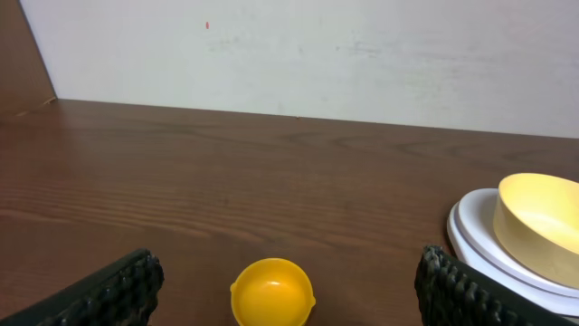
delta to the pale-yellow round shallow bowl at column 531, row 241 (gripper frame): right 0.204m; down 0.096m; forward 0.122m
